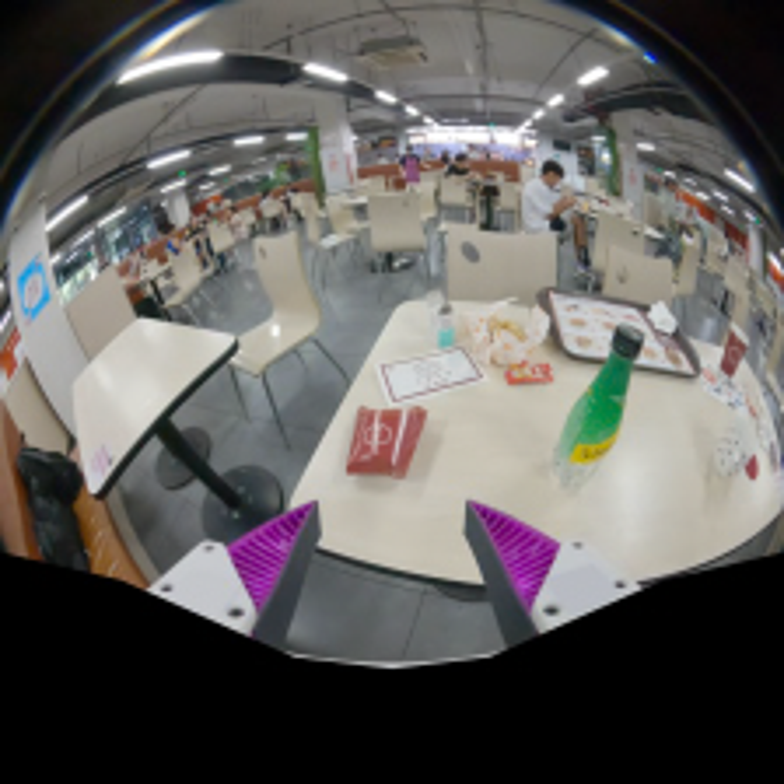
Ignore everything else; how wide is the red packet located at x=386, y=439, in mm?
85 mm

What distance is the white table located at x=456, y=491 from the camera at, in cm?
35.2 cm

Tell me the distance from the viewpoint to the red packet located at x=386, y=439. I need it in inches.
14.9 in

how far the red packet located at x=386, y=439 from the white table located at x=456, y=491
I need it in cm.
10.9 cm

